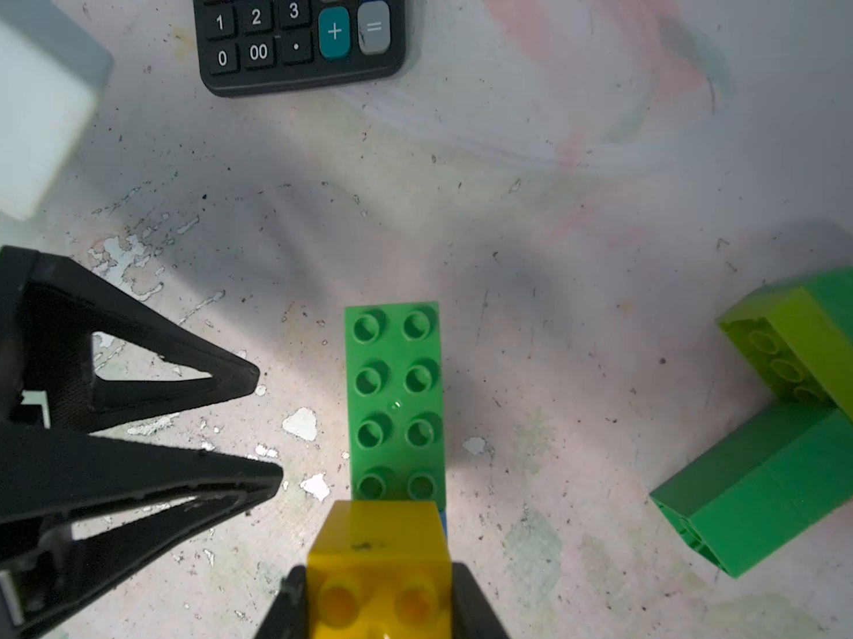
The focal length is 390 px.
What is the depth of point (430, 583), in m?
0.08
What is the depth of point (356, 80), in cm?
22.8
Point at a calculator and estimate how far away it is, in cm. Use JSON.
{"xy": [303, 48], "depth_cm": 21.9}
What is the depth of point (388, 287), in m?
0.23
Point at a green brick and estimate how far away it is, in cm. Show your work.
Location: (393, 396)
Edges: (348, 420), (443, 416)
Apparent span = sqrt((443 - 348)**2 + (420 - 416)**2) = 95 px
True span ~ 3.1 cm
Depth = focal length * true span / apparent span = 390 * 3.1 / 95 = 12.7 cm
